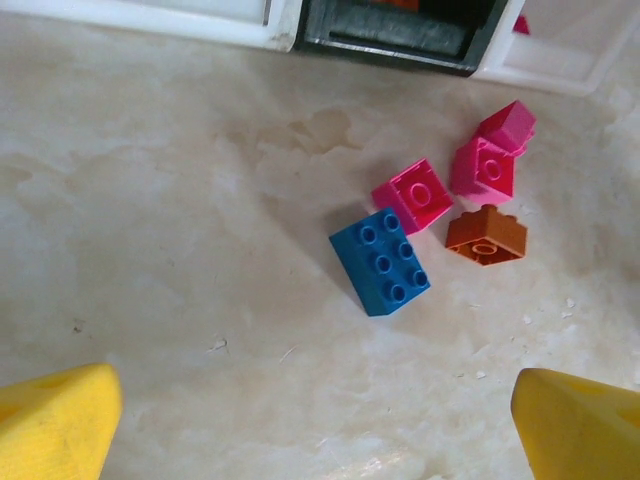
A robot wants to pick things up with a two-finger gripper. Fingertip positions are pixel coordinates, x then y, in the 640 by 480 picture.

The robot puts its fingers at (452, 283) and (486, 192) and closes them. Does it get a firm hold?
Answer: Yes

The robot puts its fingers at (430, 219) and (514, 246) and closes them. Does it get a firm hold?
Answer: Yes

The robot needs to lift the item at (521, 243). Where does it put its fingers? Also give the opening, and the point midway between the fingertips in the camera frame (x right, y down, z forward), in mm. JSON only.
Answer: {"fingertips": [[434, 202], [515, 276]], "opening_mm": 74, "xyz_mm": [100, -2, 241]}

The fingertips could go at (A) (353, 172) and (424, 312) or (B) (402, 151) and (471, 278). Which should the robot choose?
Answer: A

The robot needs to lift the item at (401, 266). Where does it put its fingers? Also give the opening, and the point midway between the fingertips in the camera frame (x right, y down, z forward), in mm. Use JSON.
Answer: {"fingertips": [[363, 167], [422, 312]], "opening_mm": 87, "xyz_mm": [44, -2, 219]}

